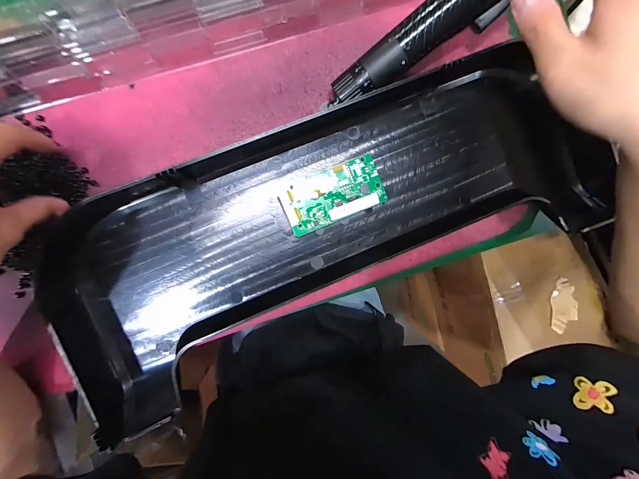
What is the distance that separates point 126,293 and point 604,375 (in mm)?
408

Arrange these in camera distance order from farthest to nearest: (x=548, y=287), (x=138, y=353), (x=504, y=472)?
(x=548, y=287), (x=138, y=353), (x=504, y=472)

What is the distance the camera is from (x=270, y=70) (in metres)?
0.27

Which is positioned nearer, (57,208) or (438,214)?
(57,208)

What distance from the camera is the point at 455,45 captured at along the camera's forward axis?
0.28 m

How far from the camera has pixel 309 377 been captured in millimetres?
373

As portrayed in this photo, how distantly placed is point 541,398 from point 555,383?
1.9 centimetres

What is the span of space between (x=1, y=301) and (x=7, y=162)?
0.390ft

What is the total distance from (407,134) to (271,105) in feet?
0.45

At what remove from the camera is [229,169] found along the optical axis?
25.8 centimetres

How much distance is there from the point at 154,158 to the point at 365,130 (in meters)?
0.20

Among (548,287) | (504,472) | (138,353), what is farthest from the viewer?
(548,287)

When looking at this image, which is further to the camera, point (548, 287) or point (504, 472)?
point (548, 287)

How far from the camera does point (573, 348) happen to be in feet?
0.90

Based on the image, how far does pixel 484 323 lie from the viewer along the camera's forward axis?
0.59 meters

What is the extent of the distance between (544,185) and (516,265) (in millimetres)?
341

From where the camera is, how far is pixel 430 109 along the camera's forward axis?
0.28 meters

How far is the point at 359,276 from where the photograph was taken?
279 millimetres

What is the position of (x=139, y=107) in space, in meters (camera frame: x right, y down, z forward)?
(-0.163, -0.119, 0.254)

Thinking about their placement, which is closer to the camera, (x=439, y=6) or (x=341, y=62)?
(x=439, y=6)

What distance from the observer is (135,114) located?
0.25 m

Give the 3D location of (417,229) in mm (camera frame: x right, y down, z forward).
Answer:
(99, -11, 282)

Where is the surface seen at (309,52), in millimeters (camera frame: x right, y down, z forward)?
(-10, -178, 269)
